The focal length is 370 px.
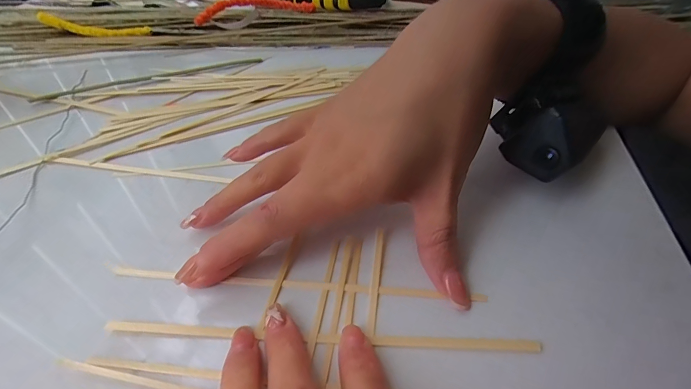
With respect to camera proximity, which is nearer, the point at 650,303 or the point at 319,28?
the point at 650,303

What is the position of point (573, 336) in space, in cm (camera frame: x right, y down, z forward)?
(9.2, 5.7, 14.7)

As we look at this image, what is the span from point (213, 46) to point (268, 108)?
13.3cm

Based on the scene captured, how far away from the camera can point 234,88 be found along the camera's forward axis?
29.5 cm

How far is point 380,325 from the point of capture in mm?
152

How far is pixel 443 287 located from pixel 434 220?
29 mm

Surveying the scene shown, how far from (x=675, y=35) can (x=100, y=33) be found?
479 millimetres

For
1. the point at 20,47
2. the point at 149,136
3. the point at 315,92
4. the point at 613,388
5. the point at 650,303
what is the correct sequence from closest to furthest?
the point at 613,388
the point at 650,303
the point at 149,136
the point at 315,92
the point at 20,47

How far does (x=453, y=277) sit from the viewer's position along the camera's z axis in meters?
0.158

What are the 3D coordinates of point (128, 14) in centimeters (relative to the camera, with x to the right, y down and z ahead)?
(-22.9, -18.9, 38.6)

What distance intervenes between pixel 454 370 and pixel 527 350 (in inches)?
1.20

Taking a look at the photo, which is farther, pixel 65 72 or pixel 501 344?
pixel 65 72

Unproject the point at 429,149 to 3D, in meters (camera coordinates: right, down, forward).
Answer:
(0.034, -0.018, 0.148)

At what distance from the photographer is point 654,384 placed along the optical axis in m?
0.134

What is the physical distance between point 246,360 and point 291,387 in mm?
23

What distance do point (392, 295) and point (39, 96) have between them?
1.047 ft

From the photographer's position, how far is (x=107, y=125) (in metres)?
0.260

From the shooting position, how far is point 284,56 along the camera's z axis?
339mm

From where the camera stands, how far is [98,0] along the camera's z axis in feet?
1.487

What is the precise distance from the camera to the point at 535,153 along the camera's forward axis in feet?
0.581

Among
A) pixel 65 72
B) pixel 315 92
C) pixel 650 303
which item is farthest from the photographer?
pixel 65 72

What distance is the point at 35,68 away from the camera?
32.9 centimetres

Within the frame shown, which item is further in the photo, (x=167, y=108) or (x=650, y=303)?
(x=167, y=108)
